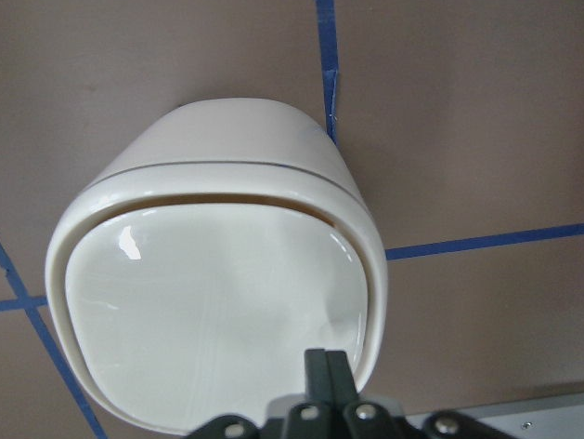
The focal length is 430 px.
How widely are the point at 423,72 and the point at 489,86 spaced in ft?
0.141

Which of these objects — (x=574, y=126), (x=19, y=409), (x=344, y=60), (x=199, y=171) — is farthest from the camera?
(x=19, y=409)

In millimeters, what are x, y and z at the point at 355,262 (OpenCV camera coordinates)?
(22, 15, 153)

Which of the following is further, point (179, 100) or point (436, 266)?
point (436, 266)

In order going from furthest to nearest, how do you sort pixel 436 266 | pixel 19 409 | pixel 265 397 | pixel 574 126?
pixel 19 409 > pixel 436 266 > pixel 574 126 > pixel 265 397

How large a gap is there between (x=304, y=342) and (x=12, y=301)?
0.879 ft

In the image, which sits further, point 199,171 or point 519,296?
point 519,296

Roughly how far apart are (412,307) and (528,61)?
0.193 m

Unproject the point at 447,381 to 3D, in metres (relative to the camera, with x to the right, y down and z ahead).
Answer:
(0.142, 0.148, 0.390)

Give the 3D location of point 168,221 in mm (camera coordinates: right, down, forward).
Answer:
(-40, 1, 140)

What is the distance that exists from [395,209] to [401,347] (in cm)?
13.5

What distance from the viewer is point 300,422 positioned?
10.9cm

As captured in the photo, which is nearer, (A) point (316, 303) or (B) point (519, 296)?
(A) point (316, 303)

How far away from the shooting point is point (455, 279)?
33.1cm

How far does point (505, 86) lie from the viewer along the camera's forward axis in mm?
259

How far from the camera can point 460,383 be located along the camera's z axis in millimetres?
392

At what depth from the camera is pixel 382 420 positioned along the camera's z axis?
10.9cm

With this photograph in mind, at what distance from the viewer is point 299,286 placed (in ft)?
0.510

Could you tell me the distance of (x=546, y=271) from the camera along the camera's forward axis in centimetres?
33.1

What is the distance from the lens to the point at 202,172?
137mm

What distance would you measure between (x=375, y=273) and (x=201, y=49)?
0.543 ft

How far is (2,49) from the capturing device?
0.784 ft

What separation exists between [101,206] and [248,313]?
0.064 metres
